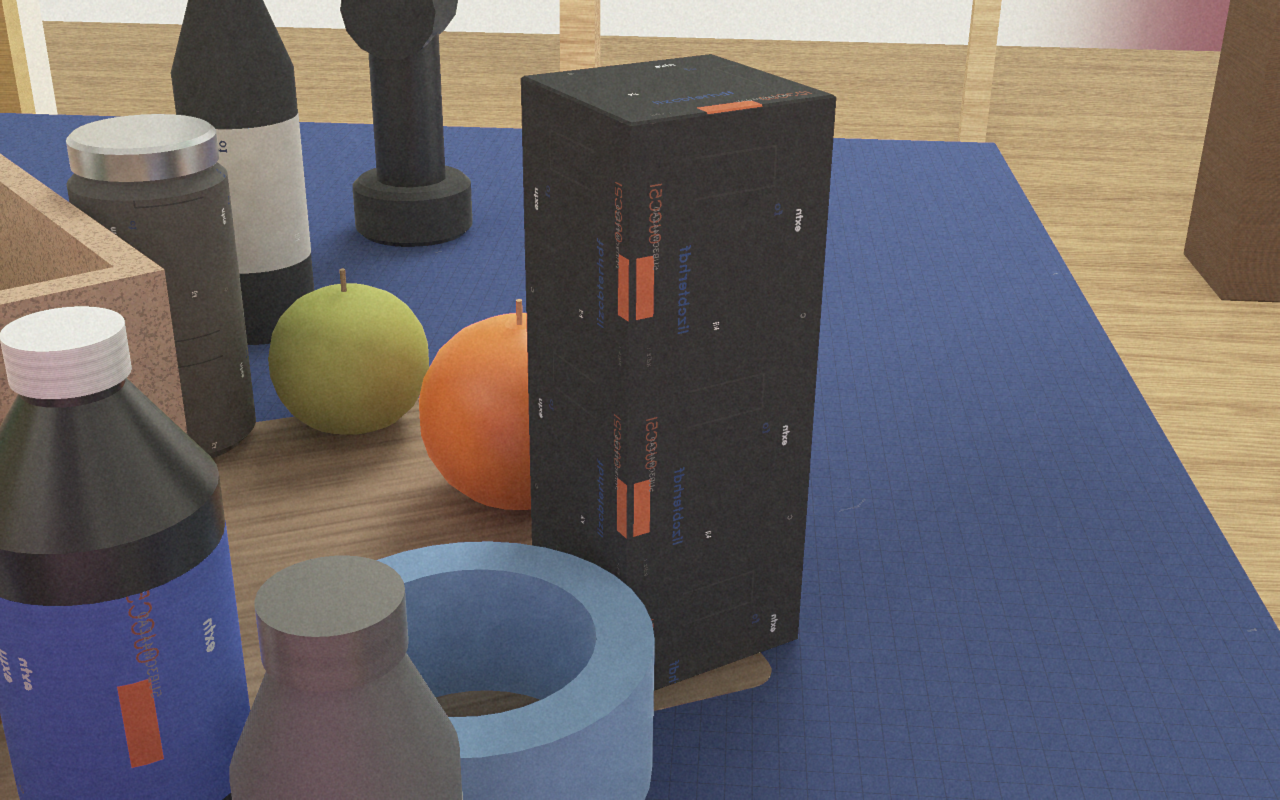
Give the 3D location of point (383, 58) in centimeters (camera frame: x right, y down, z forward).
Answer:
(-15.2, -20.3, 84.2)

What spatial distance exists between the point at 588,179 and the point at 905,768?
0.208 metres

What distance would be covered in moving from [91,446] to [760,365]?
0.200m

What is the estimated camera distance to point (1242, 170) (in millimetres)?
2566

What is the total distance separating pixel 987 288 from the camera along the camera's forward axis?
2.738ft

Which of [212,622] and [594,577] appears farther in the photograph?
[594,577]

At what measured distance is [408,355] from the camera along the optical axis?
24.73 inches

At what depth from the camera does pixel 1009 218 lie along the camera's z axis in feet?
3.134

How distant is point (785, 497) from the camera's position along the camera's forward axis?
1.568 ft

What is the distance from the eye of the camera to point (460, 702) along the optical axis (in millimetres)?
474

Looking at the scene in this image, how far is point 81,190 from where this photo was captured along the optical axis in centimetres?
57.2

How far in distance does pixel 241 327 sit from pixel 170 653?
0.268m

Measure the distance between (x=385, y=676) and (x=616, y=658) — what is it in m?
0.137

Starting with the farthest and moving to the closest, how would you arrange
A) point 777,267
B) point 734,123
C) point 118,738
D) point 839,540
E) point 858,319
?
1. point 858,319
2. point 839,540
3. point 777,267
4. point 734,123
5. point 118,738

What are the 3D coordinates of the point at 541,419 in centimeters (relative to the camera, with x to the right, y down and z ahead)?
(-3.4, 0.7, 48.5)

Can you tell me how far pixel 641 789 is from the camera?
0.426 m

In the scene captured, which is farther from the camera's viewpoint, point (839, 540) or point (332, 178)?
point (332, 178)
